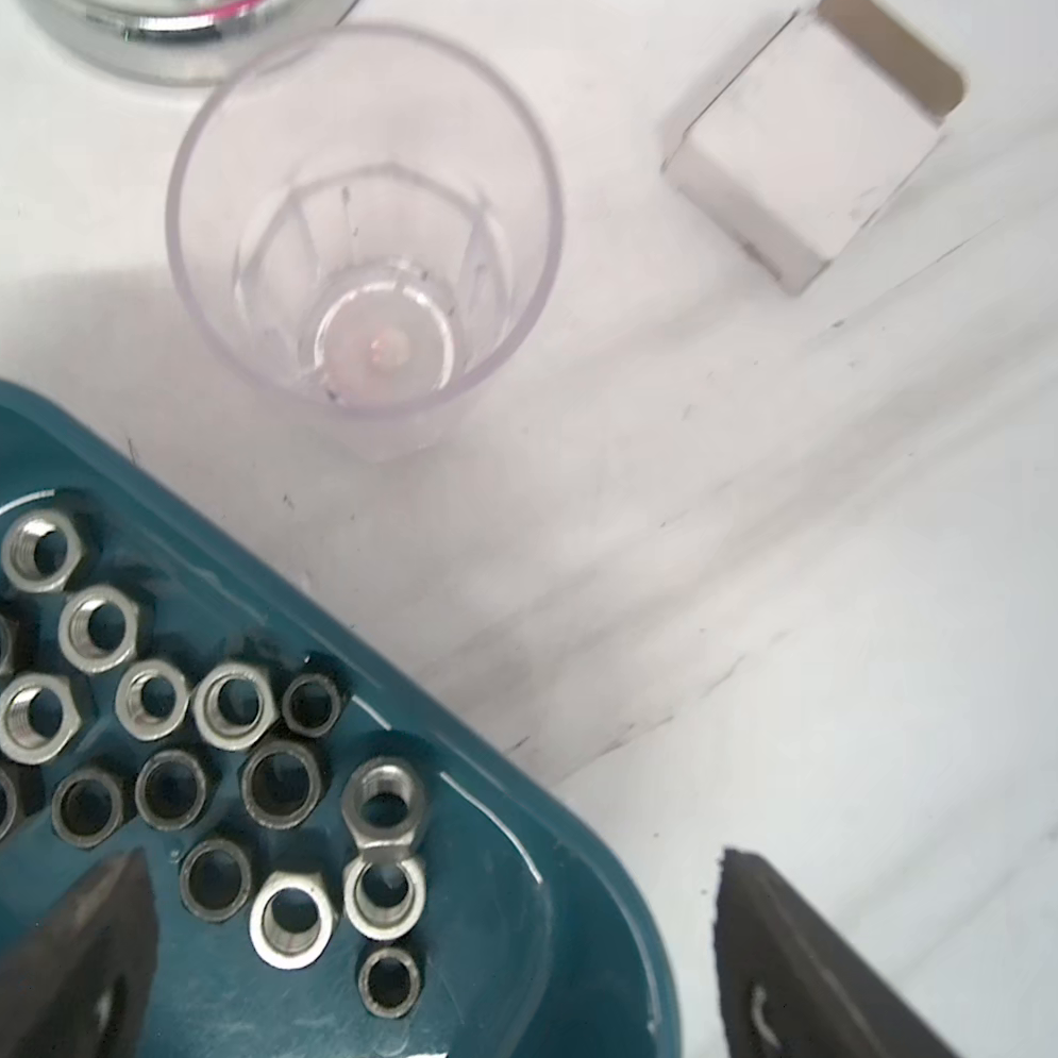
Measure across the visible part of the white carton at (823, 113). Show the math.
Physical size ≈ 8.9 cm
Edge pixels: (719, 224), (905, 27)
Size in the image = √((905 - 719)² + (224 - 27)²) = 271 px
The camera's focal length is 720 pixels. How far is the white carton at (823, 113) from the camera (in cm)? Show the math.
Depth = focal length × physical size / size in the image = 720 × 8.9 / 271 = 23.6 cm
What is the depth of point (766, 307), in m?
0.24
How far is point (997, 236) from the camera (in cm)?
24.6
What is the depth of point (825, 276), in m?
0.24
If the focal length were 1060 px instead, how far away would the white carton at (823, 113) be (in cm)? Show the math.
Depth = focal length × physical size / size in the image = 1060 × 8.9 / 271 = 34.8 cm
